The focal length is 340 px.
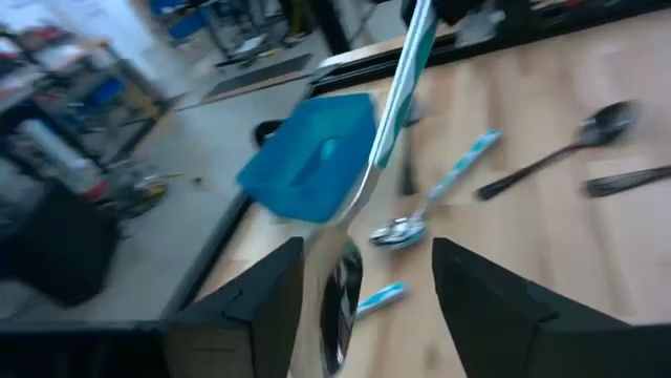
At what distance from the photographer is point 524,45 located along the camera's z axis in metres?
0.507

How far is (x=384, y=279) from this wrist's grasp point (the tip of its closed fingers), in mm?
219

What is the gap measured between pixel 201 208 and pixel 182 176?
24.37 inches

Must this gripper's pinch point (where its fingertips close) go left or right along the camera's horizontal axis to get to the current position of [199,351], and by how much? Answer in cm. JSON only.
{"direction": "left", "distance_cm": 2.7}

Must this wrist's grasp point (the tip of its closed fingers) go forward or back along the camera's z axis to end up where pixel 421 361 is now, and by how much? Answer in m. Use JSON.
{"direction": "forward", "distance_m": 0.144}

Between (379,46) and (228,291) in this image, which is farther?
(379,46)

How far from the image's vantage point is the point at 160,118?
13.475 ft

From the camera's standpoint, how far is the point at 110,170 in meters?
3.137

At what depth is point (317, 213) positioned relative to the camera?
393 millimetres

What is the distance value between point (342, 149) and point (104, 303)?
215.9cm

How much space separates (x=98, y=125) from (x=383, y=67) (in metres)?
3.733

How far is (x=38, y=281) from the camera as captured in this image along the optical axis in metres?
1.867

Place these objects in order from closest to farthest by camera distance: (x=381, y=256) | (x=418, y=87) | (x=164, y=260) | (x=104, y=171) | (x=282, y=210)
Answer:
(x=381, y=256)
(x=282, y=210)
(x=418, y=87)
(x=164, y=260)
(x=104, y=171)

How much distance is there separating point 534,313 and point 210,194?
8.117 ft

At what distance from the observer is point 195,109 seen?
148.89 inches

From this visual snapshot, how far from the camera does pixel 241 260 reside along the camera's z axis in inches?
16.37

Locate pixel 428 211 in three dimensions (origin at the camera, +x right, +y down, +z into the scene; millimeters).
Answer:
(94, 20, 355)

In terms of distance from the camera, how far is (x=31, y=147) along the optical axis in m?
2.976

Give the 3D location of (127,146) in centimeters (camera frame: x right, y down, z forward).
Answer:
(-234.9, -50.8, 375.0)

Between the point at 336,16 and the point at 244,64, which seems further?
the point at 244,64

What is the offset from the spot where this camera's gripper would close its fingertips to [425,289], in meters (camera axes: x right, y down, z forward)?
(0.065, 0.065, 0.184)

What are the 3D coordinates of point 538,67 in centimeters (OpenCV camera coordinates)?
(26.9, -16.8, 45.4)

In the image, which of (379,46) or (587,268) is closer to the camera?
(587,268)

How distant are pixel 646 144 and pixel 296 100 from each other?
2.797 meters

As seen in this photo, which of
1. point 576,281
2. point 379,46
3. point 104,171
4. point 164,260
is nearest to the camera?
point 576,281

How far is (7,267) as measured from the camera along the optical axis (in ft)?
5.798

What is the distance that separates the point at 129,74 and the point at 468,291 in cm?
522.4
